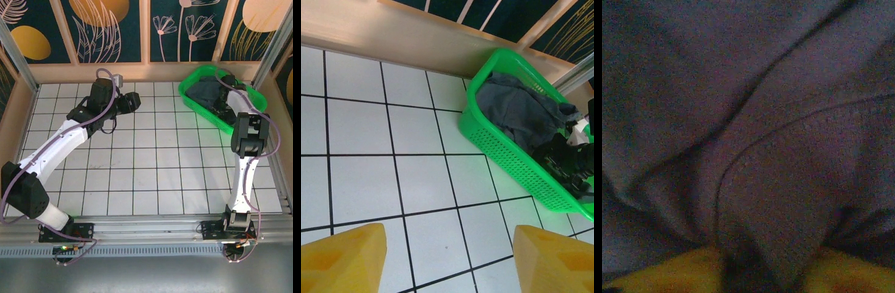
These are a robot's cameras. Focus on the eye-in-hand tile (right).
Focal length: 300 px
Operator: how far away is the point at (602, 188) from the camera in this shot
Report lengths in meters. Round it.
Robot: Estimated at 0.11m.
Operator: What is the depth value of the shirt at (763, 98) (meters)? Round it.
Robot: I'd say 0.09m.
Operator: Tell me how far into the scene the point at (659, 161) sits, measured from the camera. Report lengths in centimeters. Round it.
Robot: 10cm from the camera.
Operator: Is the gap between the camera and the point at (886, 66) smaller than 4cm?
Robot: nope
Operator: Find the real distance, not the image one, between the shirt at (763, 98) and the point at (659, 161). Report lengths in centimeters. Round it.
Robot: Just about 4cm.
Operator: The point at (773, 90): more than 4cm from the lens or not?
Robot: yep
